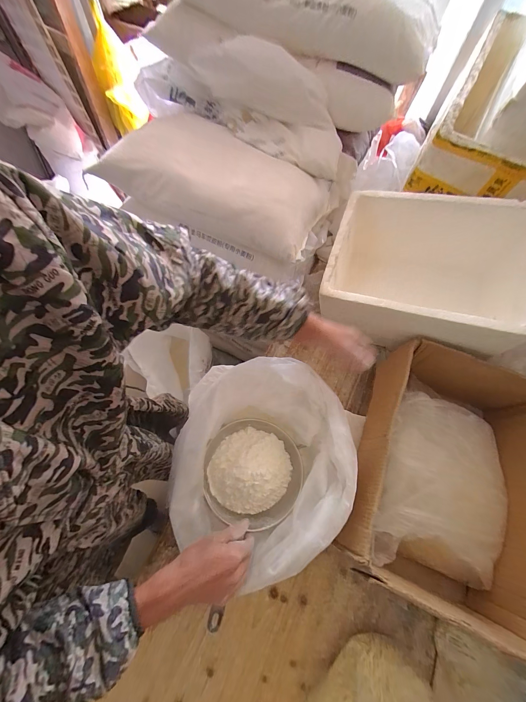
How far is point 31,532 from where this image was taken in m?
0.28

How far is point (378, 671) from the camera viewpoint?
49.6 cm

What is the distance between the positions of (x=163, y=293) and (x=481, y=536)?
76.1 cm

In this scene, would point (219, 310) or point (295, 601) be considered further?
point (295, 601)

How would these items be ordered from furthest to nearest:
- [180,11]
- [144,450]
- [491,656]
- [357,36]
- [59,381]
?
[180,11], [357,36], [491,656], [144,450], [59,381]

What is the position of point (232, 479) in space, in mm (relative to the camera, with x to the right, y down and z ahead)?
(-61, 257, 530)

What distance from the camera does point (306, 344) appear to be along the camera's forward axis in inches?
33.85

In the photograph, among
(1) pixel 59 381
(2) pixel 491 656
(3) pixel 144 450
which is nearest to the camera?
(1) pixel 59 381

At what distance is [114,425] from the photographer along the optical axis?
34.5 centimetres

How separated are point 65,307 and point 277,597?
713 millimetres

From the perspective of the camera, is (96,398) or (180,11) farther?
(180,11)

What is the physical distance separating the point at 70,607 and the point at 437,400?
2.630 feet

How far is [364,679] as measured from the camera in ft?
1.59

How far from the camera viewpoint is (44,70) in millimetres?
1435

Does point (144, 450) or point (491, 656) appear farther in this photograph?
point (491, 656)

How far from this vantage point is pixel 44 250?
21.6cm

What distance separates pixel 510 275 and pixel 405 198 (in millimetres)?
352

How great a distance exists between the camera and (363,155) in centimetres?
86.4

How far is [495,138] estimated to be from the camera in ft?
2.11

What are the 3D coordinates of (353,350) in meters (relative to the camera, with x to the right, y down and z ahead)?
(0.174, -0.002, 0.510)

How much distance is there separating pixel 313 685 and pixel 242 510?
0.37 m

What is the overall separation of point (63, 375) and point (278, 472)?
0.45 m

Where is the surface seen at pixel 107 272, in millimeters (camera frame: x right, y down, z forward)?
(-169, -85, 287)
